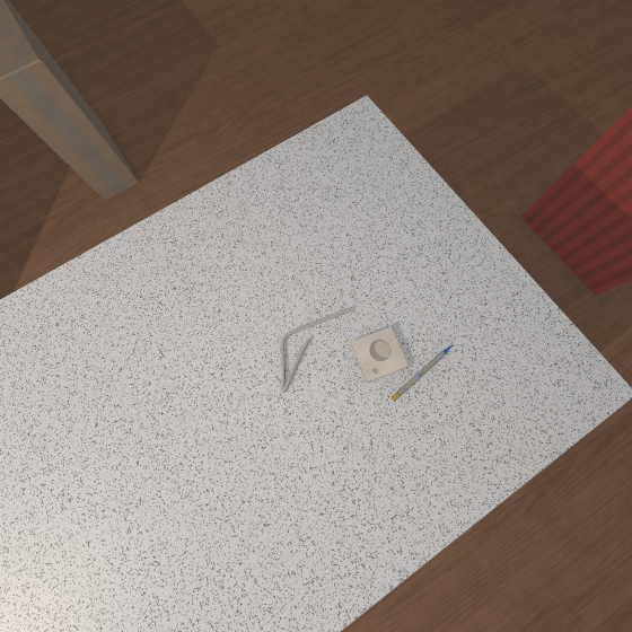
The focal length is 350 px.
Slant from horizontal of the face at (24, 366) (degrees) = 0
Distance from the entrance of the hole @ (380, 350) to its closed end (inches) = 0.3
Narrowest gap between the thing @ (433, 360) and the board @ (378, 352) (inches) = 0.7
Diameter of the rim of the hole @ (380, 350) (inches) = 1.4
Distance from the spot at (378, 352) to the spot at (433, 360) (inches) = 3.6
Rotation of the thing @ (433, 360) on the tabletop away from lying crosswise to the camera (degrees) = 40
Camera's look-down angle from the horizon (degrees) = 74
